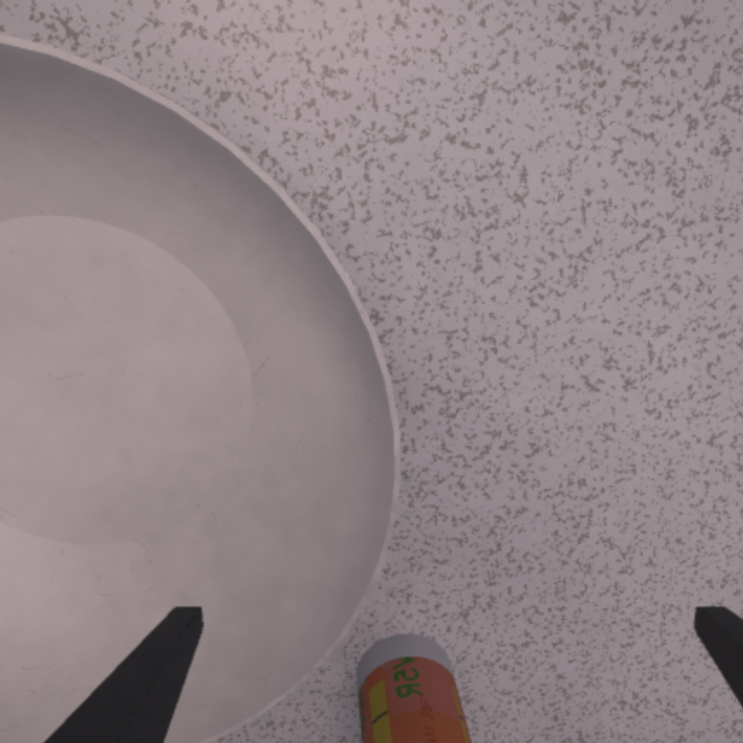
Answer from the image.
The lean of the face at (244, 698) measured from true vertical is 3°.
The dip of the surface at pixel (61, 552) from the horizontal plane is 30°.
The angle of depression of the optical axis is 71°.
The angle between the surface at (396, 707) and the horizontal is 90°.
